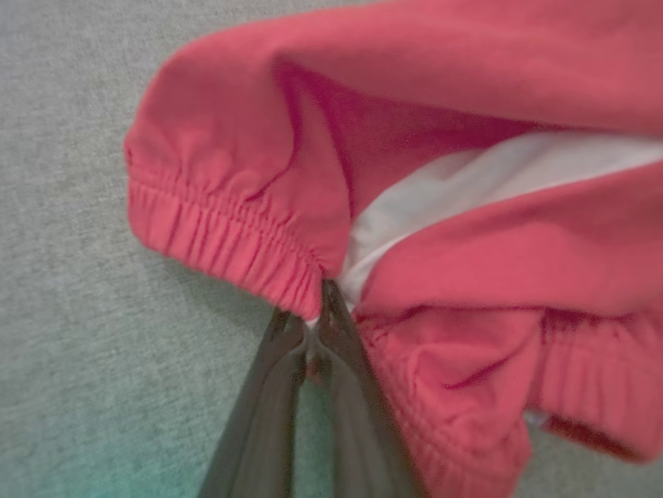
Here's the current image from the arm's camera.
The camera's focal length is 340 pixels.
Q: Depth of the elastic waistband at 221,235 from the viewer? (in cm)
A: ~8.2 cm
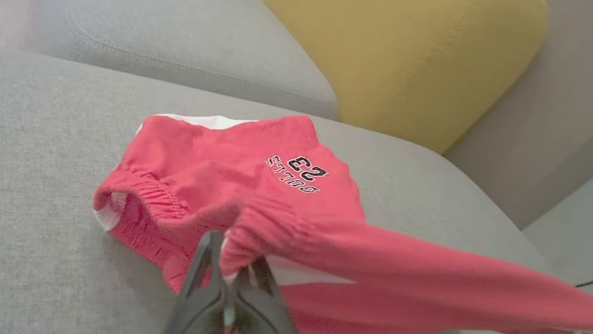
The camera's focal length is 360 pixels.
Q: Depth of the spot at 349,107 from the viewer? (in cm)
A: ~86.1 cm
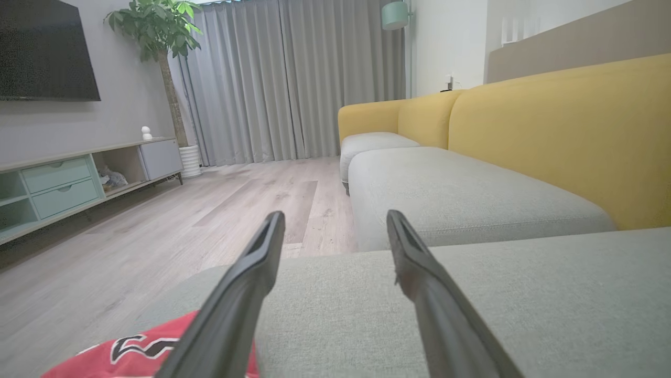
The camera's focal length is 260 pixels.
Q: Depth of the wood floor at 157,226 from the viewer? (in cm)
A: ~164.5 cm
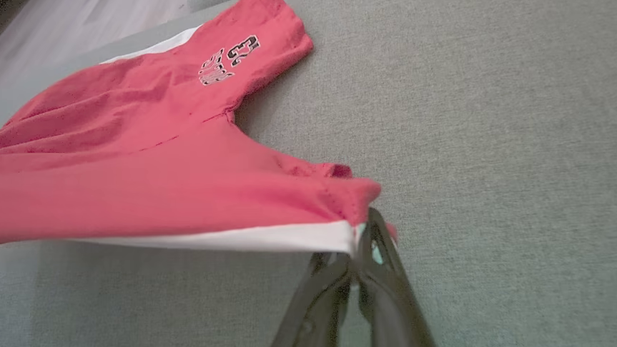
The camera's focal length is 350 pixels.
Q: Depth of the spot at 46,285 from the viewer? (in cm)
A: ~28.7 cm
